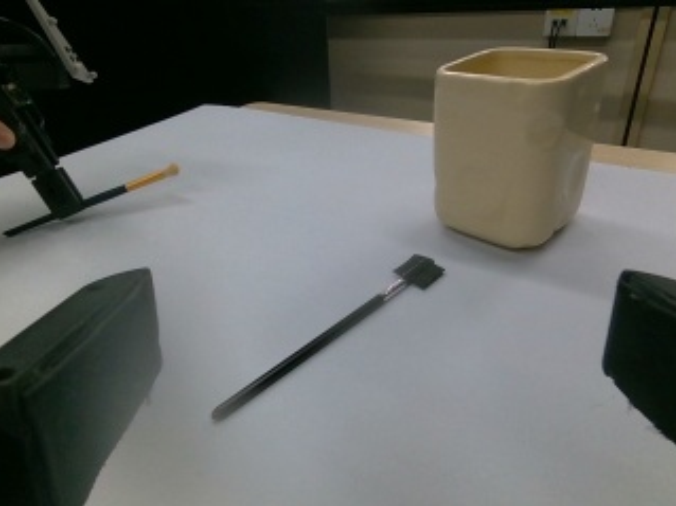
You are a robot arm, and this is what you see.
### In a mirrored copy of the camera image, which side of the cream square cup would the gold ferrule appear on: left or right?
right

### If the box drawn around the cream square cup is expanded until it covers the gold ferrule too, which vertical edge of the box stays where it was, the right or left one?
right

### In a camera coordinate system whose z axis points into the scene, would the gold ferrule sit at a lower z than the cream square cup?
no

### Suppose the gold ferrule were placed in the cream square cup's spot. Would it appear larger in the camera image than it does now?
yes

